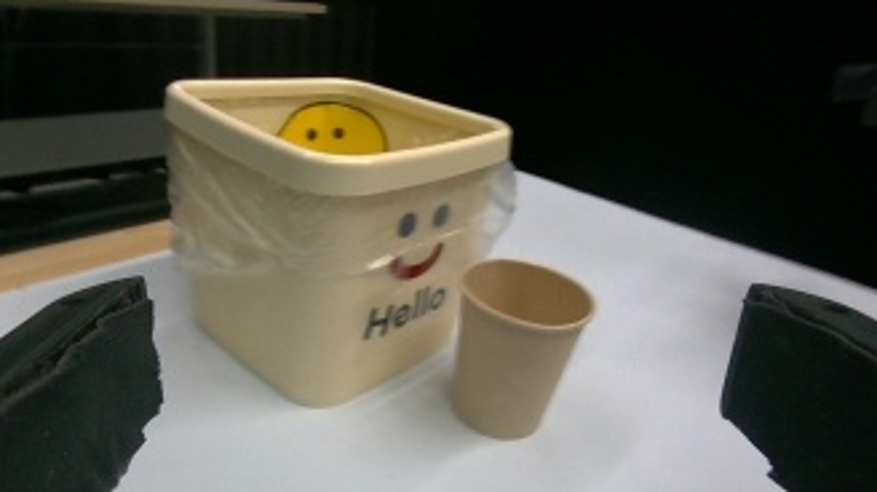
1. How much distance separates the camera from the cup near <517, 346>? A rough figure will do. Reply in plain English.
Measured from the camera, the cup near <517, 346> is 28 cm away.
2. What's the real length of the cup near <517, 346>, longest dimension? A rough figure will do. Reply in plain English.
The span of the cup near <517, 346> along its longest direction is 10 cm.
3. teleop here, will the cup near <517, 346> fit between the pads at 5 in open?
yep
